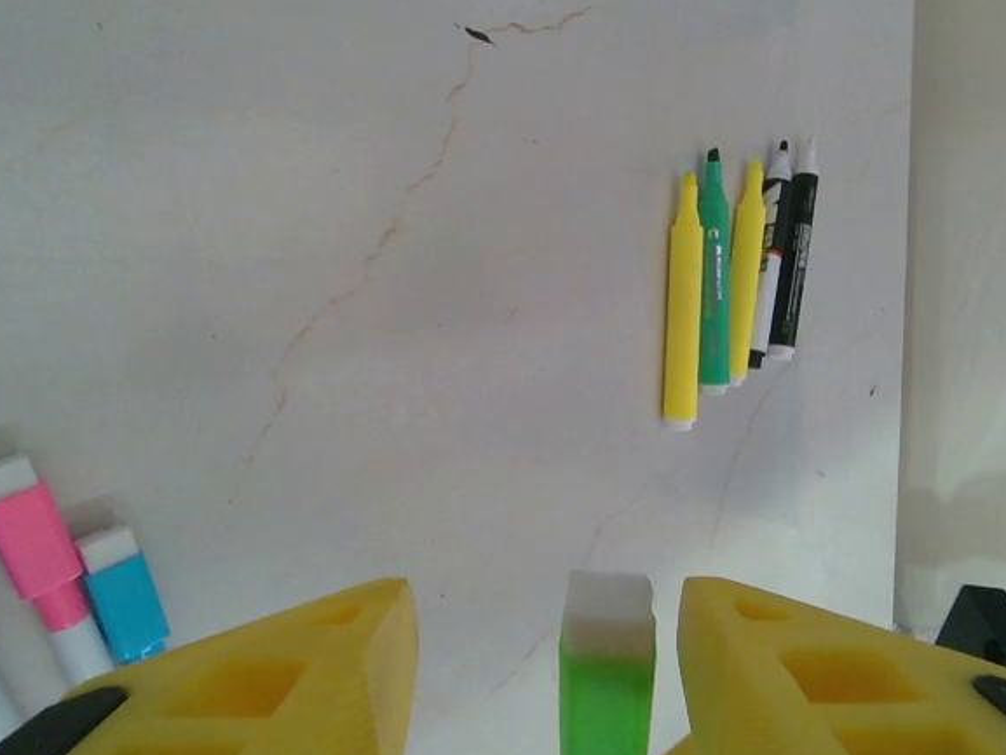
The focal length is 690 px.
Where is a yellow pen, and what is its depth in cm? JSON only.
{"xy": [684, 278], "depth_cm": 32.7}
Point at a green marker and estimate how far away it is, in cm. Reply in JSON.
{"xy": [712, 201], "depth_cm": 33.8}
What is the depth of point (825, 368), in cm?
47.5
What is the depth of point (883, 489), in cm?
58.0
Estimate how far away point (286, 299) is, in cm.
19.9
